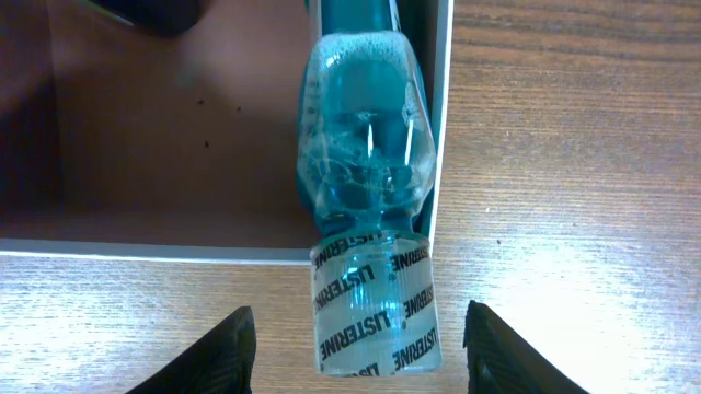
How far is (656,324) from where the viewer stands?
0.217m

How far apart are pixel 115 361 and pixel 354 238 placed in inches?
8.73

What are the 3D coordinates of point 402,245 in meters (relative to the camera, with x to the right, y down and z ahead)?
(0.013, 0.012, 0.086)

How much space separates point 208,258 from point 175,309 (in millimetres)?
123

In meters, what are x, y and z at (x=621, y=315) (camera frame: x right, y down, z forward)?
(0.169, 0.074, 0.217)

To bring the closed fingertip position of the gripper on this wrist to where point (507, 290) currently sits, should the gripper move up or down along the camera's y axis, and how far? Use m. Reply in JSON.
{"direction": "down", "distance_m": 0.022}

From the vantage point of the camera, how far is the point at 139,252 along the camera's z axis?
122 millimetres

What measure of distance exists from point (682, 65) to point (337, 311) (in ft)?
0.781

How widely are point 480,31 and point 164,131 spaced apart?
0.182m

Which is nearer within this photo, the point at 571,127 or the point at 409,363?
the point at 409,363

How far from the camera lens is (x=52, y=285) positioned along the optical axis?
214mm

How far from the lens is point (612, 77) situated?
194 millimetres

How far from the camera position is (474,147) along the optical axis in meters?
0.201

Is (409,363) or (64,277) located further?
(64,277)

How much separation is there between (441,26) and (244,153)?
0.131 meters

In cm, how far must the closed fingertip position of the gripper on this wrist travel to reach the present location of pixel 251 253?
4.5

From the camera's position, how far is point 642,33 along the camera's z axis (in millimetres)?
191

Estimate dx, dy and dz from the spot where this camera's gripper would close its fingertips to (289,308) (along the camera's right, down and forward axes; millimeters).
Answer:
(-35, 33, 121)

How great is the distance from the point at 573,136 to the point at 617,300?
10.6cm

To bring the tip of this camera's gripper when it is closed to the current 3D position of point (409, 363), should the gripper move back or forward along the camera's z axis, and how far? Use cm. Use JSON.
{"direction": "back", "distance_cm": 1.7}

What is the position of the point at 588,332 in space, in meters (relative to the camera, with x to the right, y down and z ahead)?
(0.150, 0.085, 0.218)

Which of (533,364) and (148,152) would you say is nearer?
(533,364)

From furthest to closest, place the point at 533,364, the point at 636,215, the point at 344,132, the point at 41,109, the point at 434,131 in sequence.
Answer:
the point at 636,215
the point at 41,109
the point at 434,131
the point at 344,132
the point at 533,364

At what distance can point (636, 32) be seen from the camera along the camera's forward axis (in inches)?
7.50

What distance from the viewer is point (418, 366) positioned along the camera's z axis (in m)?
0.079

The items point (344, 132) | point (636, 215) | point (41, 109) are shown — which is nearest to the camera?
point (344, 132)

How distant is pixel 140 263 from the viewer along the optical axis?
0.212 m
